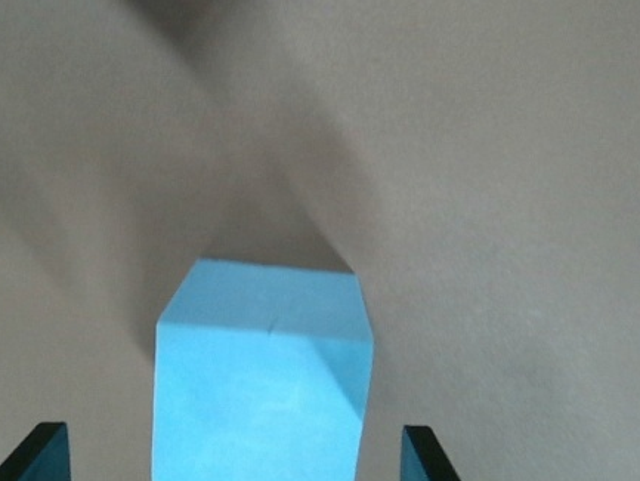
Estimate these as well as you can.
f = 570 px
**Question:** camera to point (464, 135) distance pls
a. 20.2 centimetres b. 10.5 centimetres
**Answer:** a.

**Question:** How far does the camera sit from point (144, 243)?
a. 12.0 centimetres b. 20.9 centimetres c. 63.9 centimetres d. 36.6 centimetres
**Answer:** b.

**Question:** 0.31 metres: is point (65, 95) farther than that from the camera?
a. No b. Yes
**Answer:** a.

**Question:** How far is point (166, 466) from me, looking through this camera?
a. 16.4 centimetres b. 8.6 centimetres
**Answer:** a.

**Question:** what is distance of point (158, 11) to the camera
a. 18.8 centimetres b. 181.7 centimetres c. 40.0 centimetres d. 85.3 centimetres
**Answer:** a.

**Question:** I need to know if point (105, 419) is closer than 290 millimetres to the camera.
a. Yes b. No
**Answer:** a.

